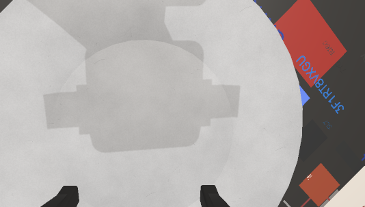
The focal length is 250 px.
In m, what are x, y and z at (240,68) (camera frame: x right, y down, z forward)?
(0.042, -0.025, 0.193)

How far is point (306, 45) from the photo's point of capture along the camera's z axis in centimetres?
21.4

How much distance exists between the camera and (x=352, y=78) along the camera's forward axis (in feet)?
0.743

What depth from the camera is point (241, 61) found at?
7.54 inches

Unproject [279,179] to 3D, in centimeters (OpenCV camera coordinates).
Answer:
(7.7, 6.1, 20.1)

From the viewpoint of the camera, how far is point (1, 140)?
0.156 meters

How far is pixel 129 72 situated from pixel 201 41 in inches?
2.26

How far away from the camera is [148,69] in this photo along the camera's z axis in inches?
7.21

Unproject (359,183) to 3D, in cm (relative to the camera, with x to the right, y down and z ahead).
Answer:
(16.3, 7.4, 23.8)

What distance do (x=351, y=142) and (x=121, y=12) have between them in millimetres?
223

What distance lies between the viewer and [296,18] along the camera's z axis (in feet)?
0.690

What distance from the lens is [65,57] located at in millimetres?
167

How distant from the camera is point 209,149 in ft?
0.651

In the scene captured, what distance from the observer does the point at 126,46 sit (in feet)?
0.585
